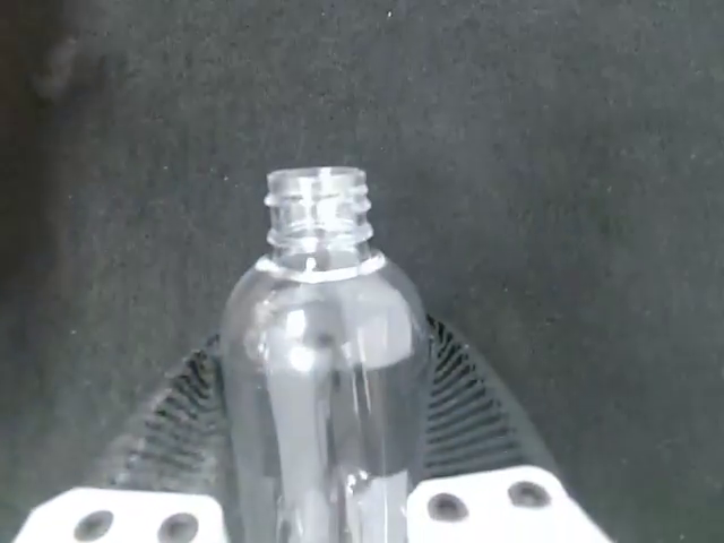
So is the surface at column 86, row 268 further from the camera than 0.38 m, would you say?
Answer:
No
Is the surface at column 442, row 102 further away from the camera than the surface at column 24, row 354?
Answer:
Yes
Camera-to-surface at column 462, row 58 range? Round it. Reply in plain English.
Answer:
Its depth is about 0.18 m.
Checking: how far is the surface at column 304, row 55 from my camera right now? Round it. Reply in plain English.
Answer:
It's roughly 0.17 m from the lens.
Distance of the surface at column 516, row 328 from the lens? Round it. Reply in plain English.
Answer:
Estimated at 0.16 m.
Quick check: how far is the surface at column 24, row 354 from the surface at column 622, row 27? Round it. Reply in plain English.
Answer:
About 0.23 m apart.
Estimate the camera's range to the surface at column 622, row 27. Round it. Reply in plain English.
Answer:
Around 0.19 m.
